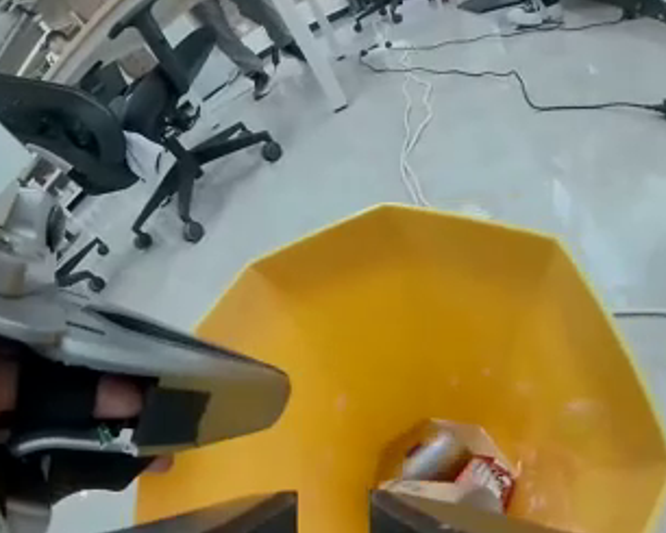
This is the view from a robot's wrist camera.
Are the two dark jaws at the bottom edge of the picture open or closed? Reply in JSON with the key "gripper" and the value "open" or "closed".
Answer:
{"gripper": "open"}
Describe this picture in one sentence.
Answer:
A gripper is held over a yellow bin with a few bits of rubbish in it, on a pale shiny floor with black office chairs and loose cables around.
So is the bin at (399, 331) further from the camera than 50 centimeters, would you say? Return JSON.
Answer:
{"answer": false}
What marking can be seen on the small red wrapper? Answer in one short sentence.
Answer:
It has white lettering on it.
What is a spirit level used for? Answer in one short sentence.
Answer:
It is used to check whether a surface is level or upright.
